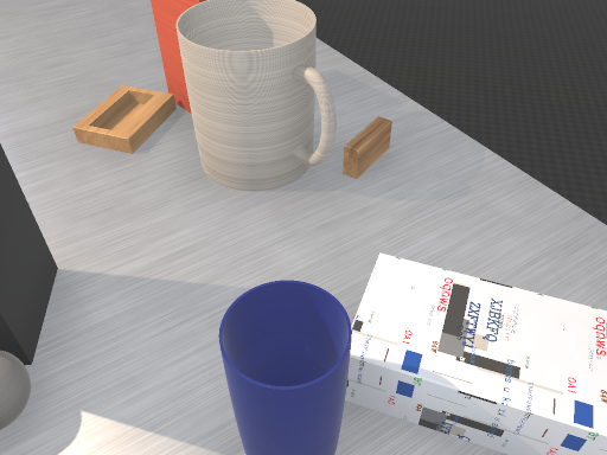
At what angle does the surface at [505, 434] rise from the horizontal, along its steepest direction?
Roughly 90°

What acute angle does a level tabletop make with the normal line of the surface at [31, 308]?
Roughly 0°

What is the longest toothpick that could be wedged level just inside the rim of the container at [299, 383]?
Roughly 0.049 m

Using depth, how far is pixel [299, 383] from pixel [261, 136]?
Roughly 0.176 m

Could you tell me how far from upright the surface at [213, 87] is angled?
Roughly 0°

